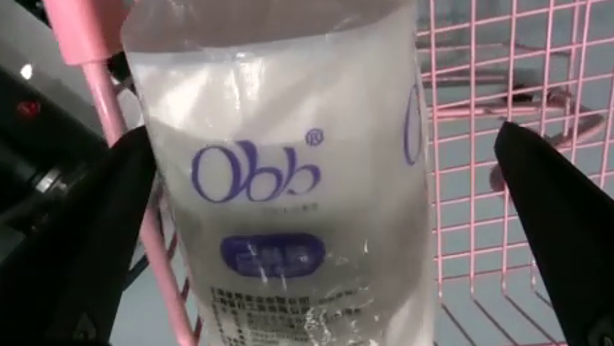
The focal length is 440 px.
The z-distance from the camera to the point at x=19, y=48 is 591 millimeters.
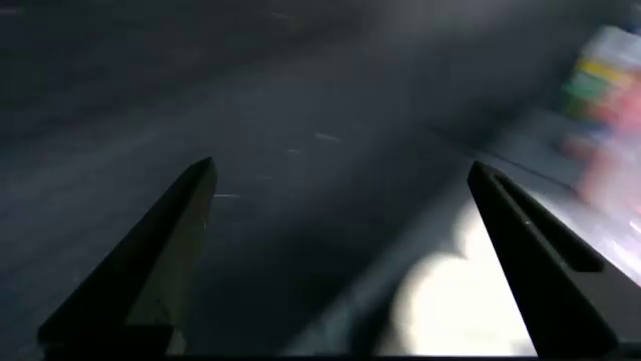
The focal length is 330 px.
The z-distance from the camera to the point at x=251, y=94 is 391 millimeters.
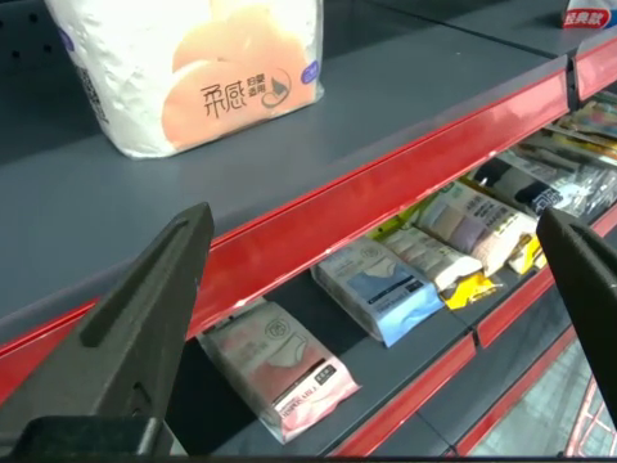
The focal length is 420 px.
The z-distance from the camera to the shelf located at x=360, y=122 is 298 millimeters.
